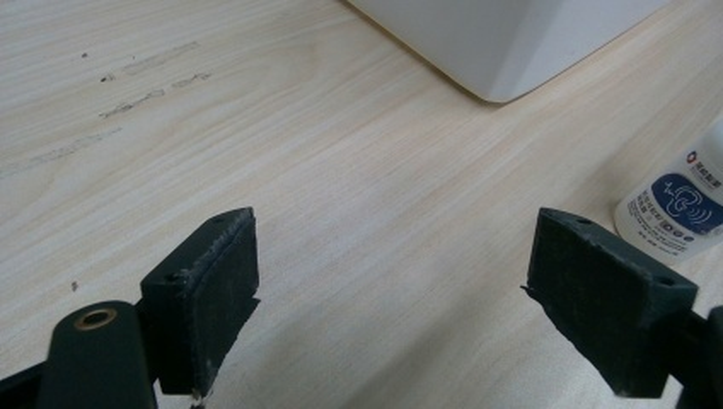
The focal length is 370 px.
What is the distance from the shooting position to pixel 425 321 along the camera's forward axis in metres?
0.126

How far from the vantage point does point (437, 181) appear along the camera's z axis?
15.8cm

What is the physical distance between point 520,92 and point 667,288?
0.446ft

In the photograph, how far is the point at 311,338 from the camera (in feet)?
0.397

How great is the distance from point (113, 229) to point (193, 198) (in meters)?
0.030

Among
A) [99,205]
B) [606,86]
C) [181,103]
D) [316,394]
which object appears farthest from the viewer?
[606,86]

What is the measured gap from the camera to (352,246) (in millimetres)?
139

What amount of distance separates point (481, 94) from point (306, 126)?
0.278 ft

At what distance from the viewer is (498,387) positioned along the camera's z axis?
11.7cm

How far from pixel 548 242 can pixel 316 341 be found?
76mm

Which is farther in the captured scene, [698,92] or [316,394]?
[698,92]

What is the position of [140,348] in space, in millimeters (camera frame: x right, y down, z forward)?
(-32, 21, 53)

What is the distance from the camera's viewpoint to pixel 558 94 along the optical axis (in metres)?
0.193

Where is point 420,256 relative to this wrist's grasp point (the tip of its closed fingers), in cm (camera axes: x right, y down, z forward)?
(1.2, 1.2, 2.6)

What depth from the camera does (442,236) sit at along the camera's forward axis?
0.144 meters

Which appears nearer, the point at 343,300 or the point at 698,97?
the point at 343,300

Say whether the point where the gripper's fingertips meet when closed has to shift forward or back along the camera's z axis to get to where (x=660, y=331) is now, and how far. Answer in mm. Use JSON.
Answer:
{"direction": "back", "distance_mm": 49}

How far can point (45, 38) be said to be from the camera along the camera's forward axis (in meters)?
0.191

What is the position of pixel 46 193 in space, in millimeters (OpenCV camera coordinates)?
(-123, -5, 143)

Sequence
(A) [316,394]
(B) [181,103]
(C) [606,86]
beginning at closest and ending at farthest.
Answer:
(A) [316,394] < (B) [181,103] < (C) [606,86]

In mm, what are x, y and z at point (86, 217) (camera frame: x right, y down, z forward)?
(-104, 5, 139)

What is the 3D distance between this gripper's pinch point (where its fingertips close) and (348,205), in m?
0.039

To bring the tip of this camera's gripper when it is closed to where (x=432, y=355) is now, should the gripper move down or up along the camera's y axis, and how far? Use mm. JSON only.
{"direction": "down", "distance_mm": 42}

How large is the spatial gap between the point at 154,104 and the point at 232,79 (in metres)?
0.038

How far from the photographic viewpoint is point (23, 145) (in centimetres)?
15.4
